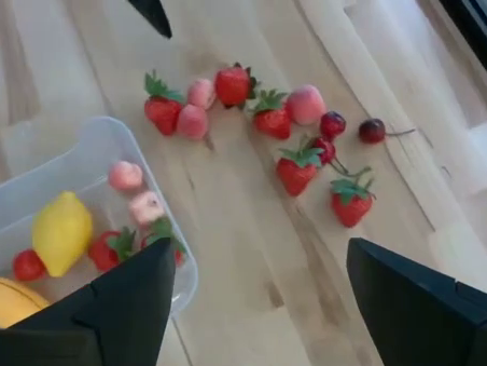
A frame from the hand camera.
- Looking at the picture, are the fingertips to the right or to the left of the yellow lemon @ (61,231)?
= right
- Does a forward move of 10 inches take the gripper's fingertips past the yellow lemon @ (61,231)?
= yes
